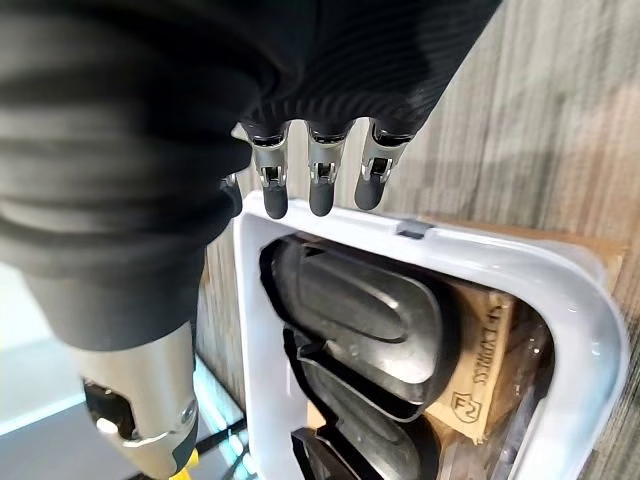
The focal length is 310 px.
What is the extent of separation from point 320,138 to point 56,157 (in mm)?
112

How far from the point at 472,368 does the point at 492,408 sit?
0.127ft

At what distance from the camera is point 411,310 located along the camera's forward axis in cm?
28.2

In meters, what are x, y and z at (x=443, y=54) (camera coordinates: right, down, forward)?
(0.030, -0.044, 0.070)

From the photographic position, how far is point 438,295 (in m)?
0.261

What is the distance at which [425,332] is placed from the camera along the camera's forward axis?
0.276 meters

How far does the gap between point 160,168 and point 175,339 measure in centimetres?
3.7

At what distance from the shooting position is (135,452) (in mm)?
75

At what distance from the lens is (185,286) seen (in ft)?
0.206

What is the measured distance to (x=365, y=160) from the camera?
155 mm

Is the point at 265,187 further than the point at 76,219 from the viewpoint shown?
Yes

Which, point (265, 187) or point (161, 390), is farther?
point (265, 187)

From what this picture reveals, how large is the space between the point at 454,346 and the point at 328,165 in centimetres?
20.2

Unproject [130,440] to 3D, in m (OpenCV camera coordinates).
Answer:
(-0.040, 0.043, 0.073)

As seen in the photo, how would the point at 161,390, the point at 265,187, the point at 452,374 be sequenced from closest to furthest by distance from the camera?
the point at 161,390, the point at 265,187, the point at 452,374

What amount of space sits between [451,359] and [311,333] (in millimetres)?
190

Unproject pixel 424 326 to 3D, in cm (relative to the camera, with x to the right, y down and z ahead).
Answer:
(10.4, 6.2, 27.6)

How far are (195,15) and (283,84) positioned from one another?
25 millimetres

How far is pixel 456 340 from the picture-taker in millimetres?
269

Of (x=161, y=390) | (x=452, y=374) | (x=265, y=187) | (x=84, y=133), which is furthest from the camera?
(x=452, y=374)

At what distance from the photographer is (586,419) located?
0.183m

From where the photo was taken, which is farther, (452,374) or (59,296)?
(452,374)

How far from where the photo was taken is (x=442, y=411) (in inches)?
12.08
